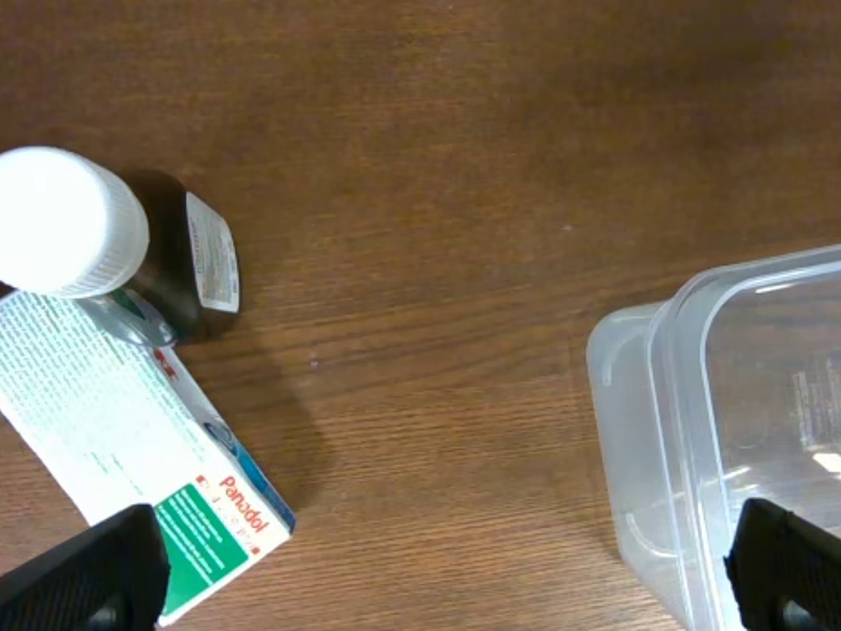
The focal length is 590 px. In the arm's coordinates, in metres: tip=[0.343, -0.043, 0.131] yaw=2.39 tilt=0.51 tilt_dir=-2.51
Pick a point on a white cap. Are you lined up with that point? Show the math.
White cap: pixel (56, 234)
Where the gripper would land: (412, 426)
Error right in the image ~ -0.078 m
Error up in the image ~ 0.053 m
Image right, in the arm's axes = (cos(yaw), sin(yaw)) = (cos(2.39), sin(2.39)) = (-0.731, 0.683)
Image up, in the arm's axes = (-sin(yaw), cos(yaw)) = (-0.683, -0.731)
Move = error right * image right + error up * image up = -0.078 * (-0.731, 0.683) + 0.053 * (-0.683, -0.731) = (0.021, -0.092) m
Target = tip + move = (0.343, -0.043) + (0.021, -0.092) = (0.364, -0.135) m
Length of the move = sqrt(0.021**2 + (-0.092)**2) = 0.094 m
Lined up (within 0.02 m)? 0.094 >= 0.02, so no
